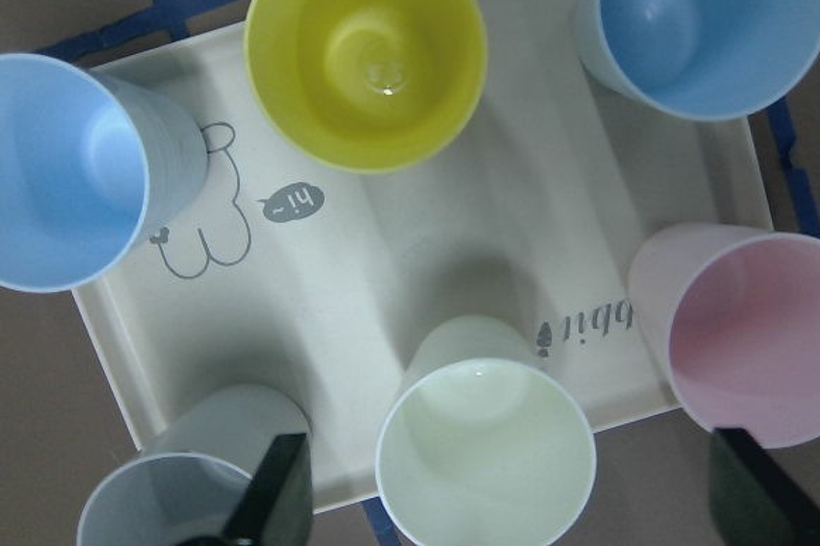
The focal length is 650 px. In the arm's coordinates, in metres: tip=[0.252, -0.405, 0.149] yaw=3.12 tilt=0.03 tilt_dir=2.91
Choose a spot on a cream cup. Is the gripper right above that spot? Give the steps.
Cream cup: pixel (483, 447)
Spot straight below the gripper: (486, 346)
Gap right in the image ~ 0.001 m
Gap up in the image ~ -0.066 m
Image right, in the arm's axes = (cos(yaw), sin(yaw)) = (cos(3.12), sin(3.12)) = (-1.000, 0.022)
Image up, in the arm's axes = (-sin(yaw), cos(yaw)) = (-0.022, -1.000)
Move = gap right * image right + gap up * image up = 0.001 * (-1.000, 0.022) + (-0.066) * (-0.022, -1.000) = (0.000, 0.066) m
Goal = tip + move = (0.252, -0.405) + (0.000, 0.066) = (0.252, -0.339) m
Length of the move = sqrt(0.000**2 + 0.066**2) = 0.066 m
Lined up (within 0.02 m)? 0.066 >= 0.02, so no
